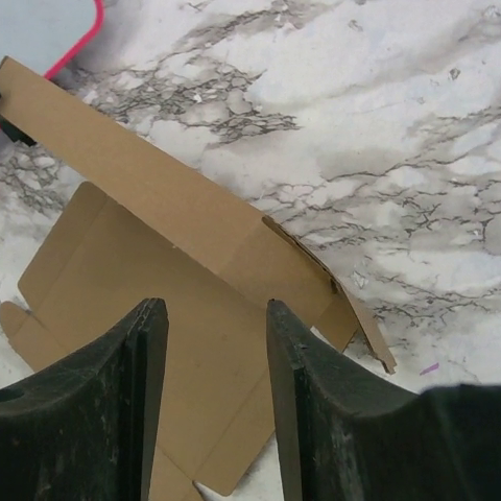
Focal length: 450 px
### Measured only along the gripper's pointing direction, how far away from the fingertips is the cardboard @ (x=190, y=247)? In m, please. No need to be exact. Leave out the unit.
0.03

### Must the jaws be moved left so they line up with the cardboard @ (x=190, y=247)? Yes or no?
yes

